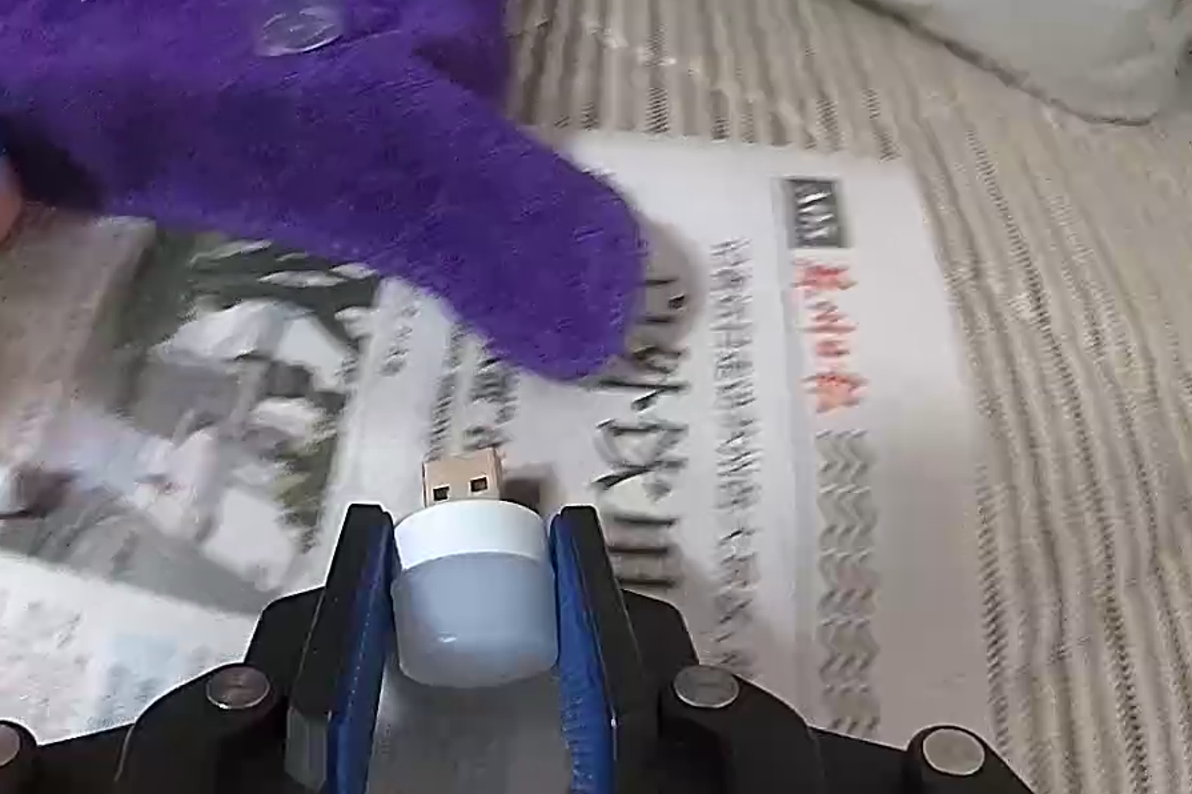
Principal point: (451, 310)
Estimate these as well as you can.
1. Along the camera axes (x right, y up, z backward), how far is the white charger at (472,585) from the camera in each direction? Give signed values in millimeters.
(-1, -34, -106)
